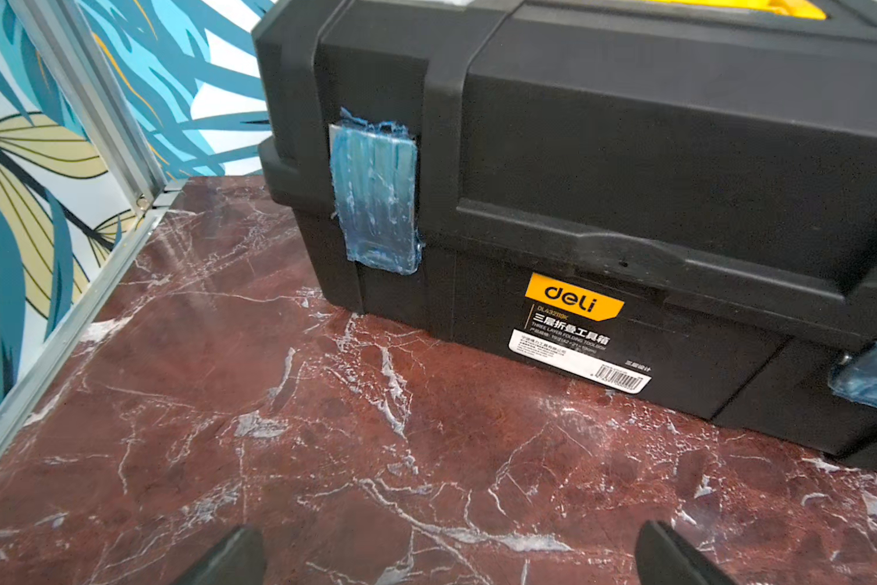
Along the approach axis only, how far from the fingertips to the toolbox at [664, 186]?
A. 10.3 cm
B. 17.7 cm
A
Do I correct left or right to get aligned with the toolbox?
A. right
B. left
A
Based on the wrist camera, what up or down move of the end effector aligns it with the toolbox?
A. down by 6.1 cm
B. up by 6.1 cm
B
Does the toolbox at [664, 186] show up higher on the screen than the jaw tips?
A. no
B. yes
B
